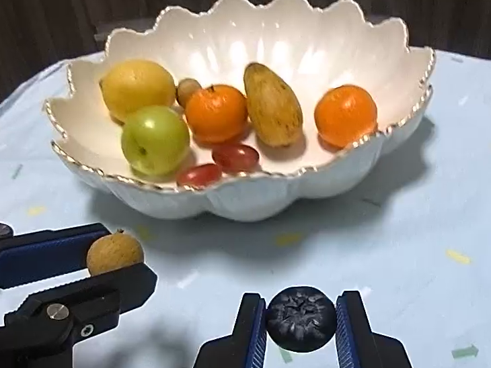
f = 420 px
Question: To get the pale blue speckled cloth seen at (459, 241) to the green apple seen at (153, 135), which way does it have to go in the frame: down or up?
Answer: up

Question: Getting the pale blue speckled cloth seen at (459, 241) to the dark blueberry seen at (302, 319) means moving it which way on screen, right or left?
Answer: left

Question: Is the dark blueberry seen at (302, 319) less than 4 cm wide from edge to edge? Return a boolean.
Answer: True

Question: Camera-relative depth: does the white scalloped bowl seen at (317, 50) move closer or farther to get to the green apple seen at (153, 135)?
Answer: closer

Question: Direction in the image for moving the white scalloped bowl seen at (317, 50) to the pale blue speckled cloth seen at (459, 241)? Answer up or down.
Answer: down

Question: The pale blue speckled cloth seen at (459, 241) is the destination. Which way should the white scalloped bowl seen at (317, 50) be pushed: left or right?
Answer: right

